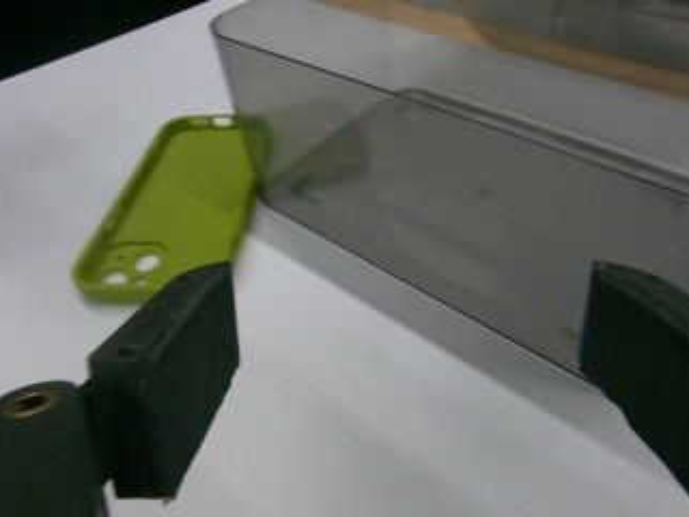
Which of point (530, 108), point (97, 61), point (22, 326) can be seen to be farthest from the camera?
point (97, 61)

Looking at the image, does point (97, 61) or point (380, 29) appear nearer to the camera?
point (380, 29)

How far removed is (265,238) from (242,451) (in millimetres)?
115

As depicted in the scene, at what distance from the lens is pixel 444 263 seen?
0.643ft

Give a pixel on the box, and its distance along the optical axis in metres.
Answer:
(515, 171), 0.145 metres

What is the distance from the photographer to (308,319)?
0.713 ft

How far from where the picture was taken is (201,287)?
0.09m

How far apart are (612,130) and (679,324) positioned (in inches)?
10.97

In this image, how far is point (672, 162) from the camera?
274mm

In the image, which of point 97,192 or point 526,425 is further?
point 97,192

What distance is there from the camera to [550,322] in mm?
177

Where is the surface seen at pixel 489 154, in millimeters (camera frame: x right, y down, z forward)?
(46, -33, 147)

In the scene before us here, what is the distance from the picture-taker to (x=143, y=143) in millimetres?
330

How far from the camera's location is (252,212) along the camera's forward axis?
0.893 ft

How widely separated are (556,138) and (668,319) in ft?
0.85

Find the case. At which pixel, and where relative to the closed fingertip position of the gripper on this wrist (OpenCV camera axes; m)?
(175, 203), offset (-0.113, -0.039, 0.166)

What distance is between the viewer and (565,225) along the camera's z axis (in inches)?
5.69

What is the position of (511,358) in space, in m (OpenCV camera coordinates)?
(0.071, 0.043, 0.195)

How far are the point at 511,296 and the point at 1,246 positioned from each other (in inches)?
10.67
